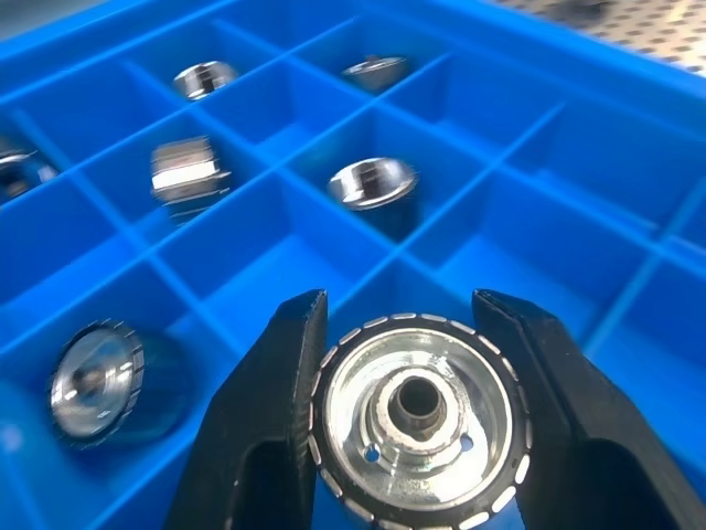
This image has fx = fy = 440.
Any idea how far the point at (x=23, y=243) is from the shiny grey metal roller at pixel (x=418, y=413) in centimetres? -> 16
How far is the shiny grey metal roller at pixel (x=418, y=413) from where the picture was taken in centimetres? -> 8
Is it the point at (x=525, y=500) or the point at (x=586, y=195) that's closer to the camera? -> point at (x=525, y=500)
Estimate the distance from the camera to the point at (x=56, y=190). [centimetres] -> 16
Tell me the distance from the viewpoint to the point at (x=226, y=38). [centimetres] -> 22
